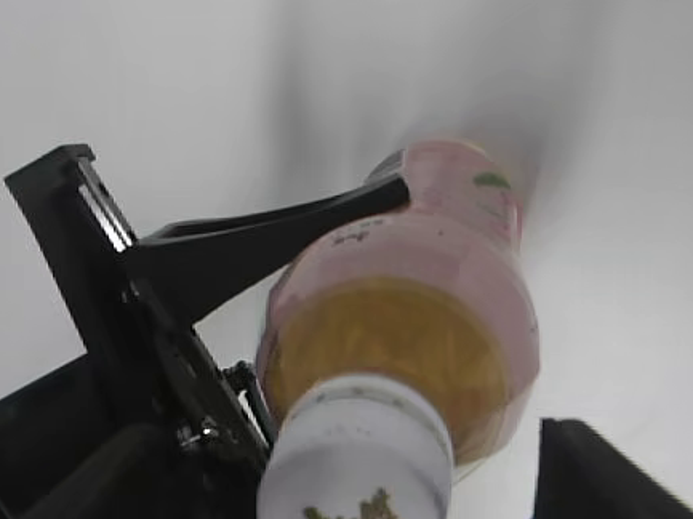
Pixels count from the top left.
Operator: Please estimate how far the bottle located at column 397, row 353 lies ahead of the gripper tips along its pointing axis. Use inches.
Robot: 1.1
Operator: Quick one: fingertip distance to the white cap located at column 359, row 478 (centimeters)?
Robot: 0.3
